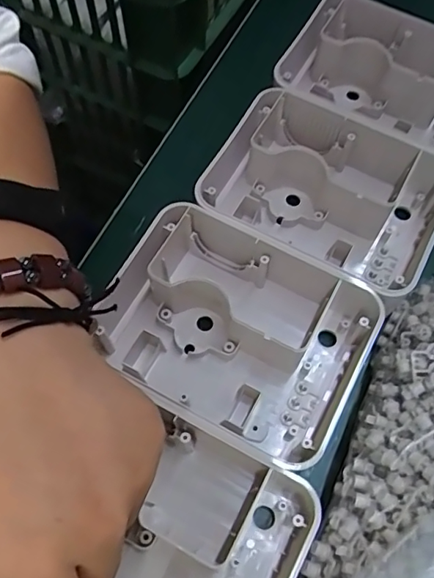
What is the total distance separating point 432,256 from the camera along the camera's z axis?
0.308 meters

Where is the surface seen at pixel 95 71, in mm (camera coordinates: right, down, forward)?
(-102, -183, 438)

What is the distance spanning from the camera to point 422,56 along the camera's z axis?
35.7cm

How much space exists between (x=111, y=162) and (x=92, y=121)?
56 millimetres

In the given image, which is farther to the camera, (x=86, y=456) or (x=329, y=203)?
(x=329, y=203)

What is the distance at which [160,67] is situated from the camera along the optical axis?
15.50 inches

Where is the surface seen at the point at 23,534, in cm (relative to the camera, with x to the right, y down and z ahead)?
(-5.9, 7.4, 15.3)

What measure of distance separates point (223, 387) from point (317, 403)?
0.050 meters

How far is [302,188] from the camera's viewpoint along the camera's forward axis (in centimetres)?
31.3

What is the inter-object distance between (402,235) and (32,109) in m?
0.223

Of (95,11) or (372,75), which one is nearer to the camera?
(372,75)

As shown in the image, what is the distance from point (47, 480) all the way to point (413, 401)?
160 millimetres

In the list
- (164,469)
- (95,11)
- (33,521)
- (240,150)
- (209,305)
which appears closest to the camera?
(33,521)

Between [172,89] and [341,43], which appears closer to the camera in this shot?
[341,43]

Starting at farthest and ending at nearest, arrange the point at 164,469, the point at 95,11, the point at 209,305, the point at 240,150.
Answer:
the point at 95,11 > the point at 240,150 > the point at 209,305 > the point at 164,469

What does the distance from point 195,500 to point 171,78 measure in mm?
308

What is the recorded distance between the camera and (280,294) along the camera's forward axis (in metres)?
0.293

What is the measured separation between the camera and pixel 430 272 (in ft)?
1.002

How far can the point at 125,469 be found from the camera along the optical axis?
6.87 inches

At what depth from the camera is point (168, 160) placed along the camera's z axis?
44.7 centimetres

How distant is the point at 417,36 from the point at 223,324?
0.235 meters

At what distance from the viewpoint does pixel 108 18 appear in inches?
15.05

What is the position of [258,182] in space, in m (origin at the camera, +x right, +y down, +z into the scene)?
(0.025, -0.065, 0.314)
